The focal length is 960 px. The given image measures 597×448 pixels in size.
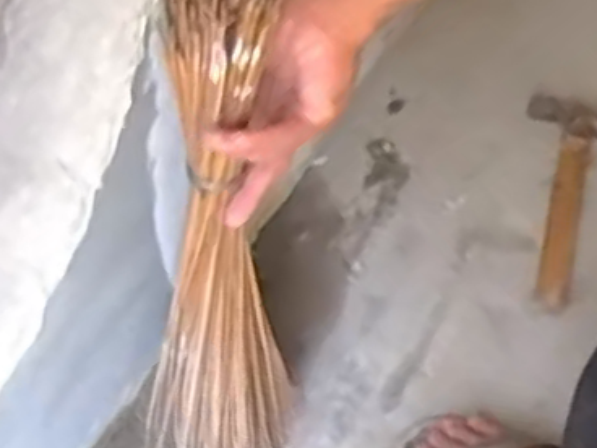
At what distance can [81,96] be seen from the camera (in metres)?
0.561

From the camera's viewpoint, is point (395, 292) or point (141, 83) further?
point (395, 292)

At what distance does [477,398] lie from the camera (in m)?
1.040

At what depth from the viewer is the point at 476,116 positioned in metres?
1.194

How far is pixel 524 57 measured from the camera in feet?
4.012

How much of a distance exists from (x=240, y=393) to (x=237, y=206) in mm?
226

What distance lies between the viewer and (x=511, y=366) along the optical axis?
1.055 m

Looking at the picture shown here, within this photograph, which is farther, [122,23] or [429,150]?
[429,150]

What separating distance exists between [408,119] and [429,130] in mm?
29

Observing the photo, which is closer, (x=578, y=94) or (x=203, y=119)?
(x=203, y=119)

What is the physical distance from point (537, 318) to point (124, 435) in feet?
1.502

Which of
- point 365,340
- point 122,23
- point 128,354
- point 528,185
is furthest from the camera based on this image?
point 528,185

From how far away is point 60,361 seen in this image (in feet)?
2.355

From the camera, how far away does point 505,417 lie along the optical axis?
1.043 m

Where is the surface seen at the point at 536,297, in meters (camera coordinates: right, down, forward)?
(0.255, 0.080, 1.083)

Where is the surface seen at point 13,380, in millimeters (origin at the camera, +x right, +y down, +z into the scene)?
(-194, 107, 639)

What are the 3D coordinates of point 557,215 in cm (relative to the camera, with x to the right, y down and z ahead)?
(28.9, -1.0, 113.2)

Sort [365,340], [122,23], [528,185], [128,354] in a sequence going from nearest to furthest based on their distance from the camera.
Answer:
[122,23], [128,354], [365,340], [528,185]

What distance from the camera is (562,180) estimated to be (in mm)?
1154

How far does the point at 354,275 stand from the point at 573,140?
322 mm

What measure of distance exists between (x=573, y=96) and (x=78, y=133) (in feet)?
2.631

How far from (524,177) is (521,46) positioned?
0.569 ft

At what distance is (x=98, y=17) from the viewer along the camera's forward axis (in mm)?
532
